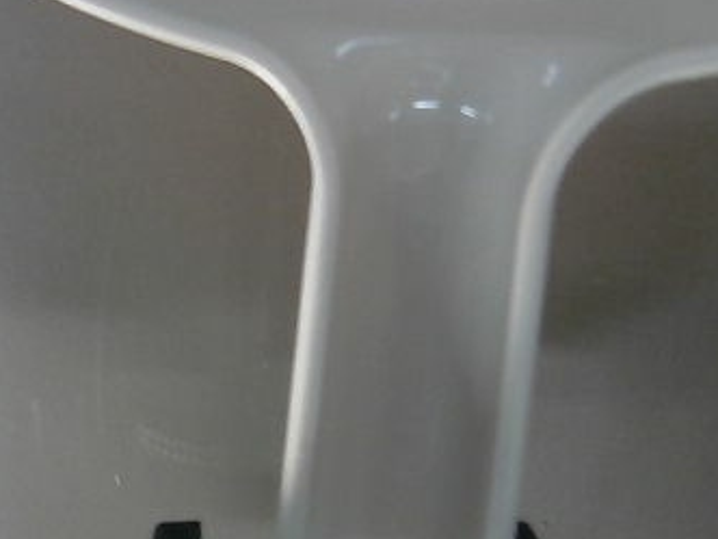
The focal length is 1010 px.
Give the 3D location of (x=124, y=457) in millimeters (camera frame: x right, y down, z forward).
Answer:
(-51, 41, 217)

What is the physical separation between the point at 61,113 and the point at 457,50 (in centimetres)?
8.5

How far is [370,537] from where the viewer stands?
0.494 feet

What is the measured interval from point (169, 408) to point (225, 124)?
6.2 cm

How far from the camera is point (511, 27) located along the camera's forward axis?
0.157 metres

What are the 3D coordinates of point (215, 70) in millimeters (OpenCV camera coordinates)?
(-27, -38, 194)

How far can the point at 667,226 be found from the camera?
0.643 feet

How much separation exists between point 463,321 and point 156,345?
0.265ft

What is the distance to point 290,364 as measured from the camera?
20.8 cm

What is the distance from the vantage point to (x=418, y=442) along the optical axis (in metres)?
0.152

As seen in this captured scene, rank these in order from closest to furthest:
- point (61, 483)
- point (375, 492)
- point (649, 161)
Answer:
point (375, 492) < point (649, 161) < point (61, 483)

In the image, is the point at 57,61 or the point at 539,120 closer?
the point at 539,120

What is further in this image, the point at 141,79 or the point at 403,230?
the point at 141,79

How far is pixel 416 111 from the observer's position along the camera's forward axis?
6.05 inches

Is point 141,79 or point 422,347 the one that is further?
point 141,79

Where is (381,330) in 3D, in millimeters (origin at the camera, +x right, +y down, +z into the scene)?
(3, 9, 153)

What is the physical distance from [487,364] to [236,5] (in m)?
0.070

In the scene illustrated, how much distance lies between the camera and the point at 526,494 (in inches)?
8.37

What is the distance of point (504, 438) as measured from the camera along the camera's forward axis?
152 millimetres

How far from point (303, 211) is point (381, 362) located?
5.5cm

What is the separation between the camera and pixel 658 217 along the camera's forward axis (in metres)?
0.196

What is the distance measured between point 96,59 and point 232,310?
5.6 centimetres

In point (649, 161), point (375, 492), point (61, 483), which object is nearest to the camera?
point (375, 492)
